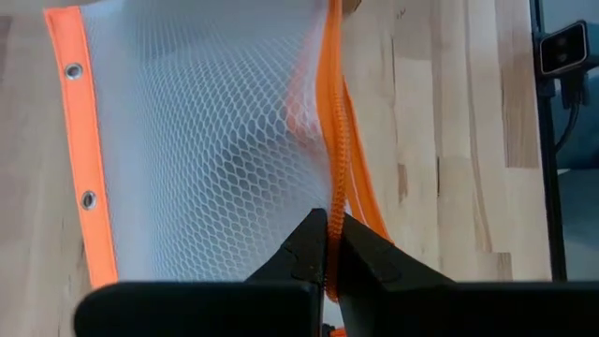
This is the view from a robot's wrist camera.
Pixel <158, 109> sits 191 millimetres from the camera.
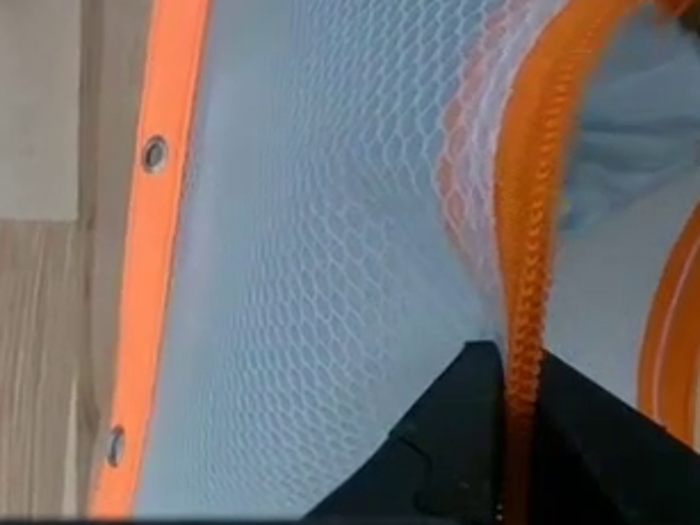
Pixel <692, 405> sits 260 millimetres from the camera.
